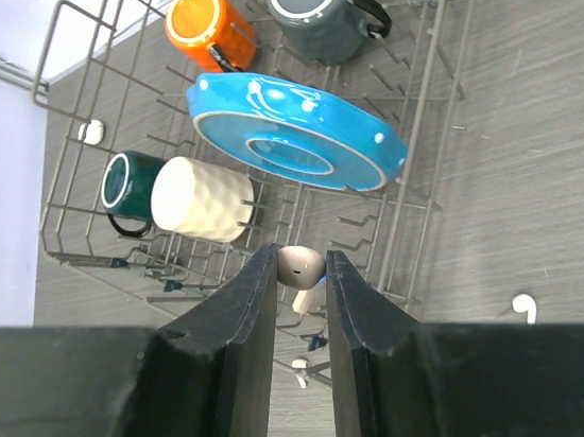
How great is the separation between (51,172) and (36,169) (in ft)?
0.375

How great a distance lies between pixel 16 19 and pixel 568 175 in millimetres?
925

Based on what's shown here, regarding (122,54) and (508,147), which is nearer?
(508,147)

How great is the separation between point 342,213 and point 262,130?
0.612ft

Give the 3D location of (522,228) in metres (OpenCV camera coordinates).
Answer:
(0.215, 0.009, 0.377)

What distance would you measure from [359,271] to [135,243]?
0.381m

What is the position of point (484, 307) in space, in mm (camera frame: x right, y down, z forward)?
(182, 84, 386)

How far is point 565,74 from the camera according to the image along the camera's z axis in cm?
37.6

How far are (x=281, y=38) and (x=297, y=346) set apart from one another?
0.384m

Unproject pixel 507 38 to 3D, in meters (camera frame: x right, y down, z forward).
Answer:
(0.220, -0.184, 0.409)

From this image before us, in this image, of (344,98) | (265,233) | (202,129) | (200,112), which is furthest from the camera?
(265,233)

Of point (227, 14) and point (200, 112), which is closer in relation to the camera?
point (200, 112)

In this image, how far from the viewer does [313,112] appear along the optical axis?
10.68 inches

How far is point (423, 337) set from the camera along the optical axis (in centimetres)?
4.0

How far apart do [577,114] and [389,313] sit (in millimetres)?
388

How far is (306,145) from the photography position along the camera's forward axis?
316mm

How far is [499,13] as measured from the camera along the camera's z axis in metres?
0.417

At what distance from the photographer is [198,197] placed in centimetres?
43.7

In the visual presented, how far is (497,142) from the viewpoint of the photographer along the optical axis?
1.312 feet

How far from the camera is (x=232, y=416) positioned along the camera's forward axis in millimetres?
73

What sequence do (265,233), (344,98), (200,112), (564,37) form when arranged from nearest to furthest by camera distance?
(200,112), (564,37), (344,98), (265,233)

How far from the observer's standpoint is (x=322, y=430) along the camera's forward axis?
1.489 ft

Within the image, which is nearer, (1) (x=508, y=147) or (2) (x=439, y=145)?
(1) (x=508, y=147)
